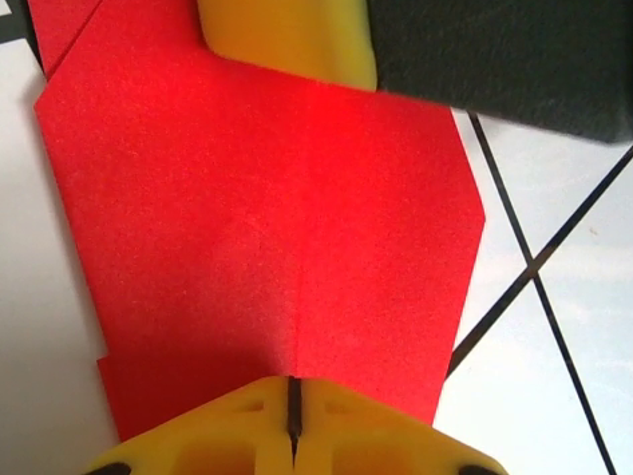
Looking at this photo, what's the depth of pixel (173,376)? No need to be exact. Reply in plain English.
I'd estimate 9 cm.
How far is pixel (323,336) from me, looking through this camera? No need to be exact. Reply in plain English.
It's 10 cm away.
Length of the straight line joining pixel (541,282) and pixel (323,336)? No need to be exact. Reply in plain English.
About 9 cm apart.
